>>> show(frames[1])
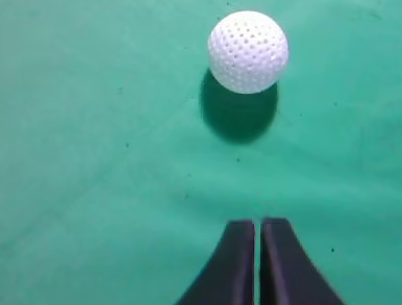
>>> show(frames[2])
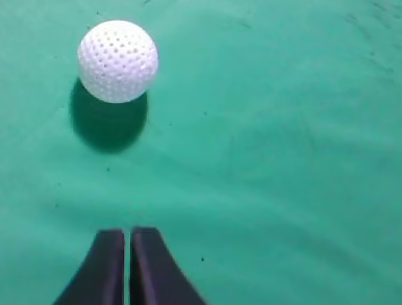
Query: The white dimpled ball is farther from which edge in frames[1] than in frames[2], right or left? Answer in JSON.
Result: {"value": "left"}
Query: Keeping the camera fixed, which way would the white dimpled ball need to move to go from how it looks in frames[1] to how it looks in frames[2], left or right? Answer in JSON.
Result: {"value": "left"}
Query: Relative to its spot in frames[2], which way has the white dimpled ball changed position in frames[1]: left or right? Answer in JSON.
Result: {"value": "right"}
